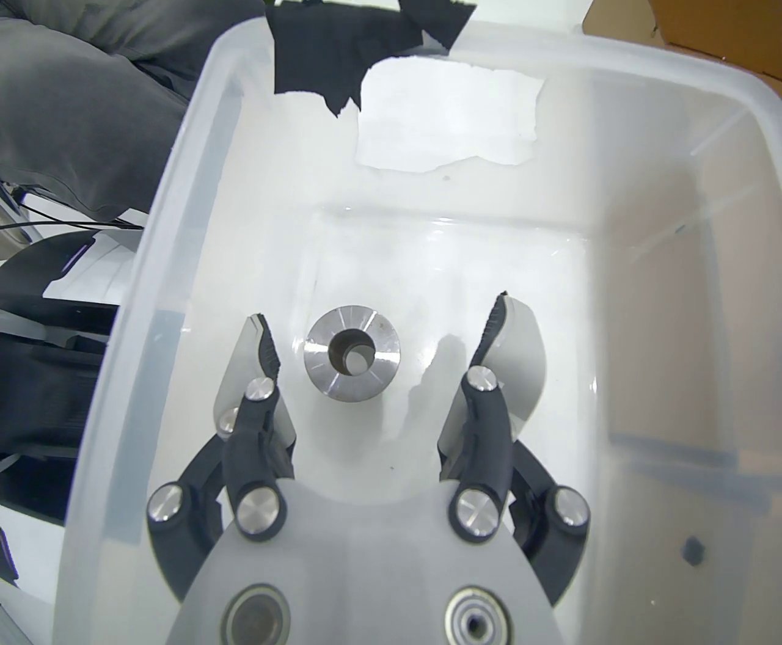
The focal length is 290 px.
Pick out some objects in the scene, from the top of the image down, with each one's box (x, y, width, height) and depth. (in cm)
- black tape: [266, 0, 209, 115]; 9.8 cm
- clear plastic bin: [54, 20, 728, 625]; 13.9 cm
- white paper piece: [356, 56, 188, 116]; 11.8 cm
- metal cylinder ring: [304, 305, 97, 98]; 12.5 cm

